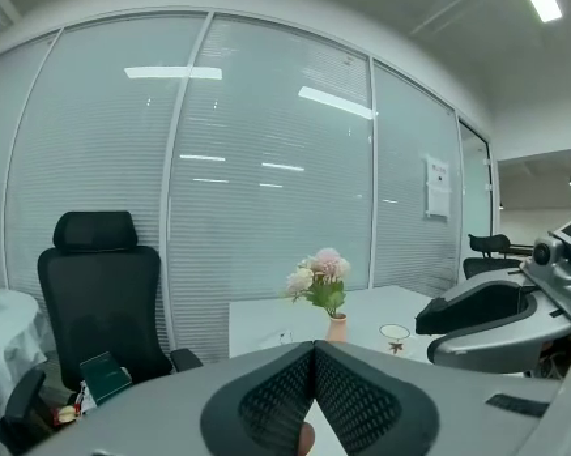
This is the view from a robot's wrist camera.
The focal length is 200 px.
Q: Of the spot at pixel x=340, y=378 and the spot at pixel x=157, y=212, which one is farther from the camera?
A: The spot at pixel x=157, y=212
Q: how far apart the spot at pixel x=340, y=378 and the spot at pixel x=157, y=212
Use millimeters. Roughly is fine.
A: ~986 mm
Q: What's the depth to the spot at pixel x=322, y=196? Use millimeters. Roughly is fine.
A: ~1030 mm
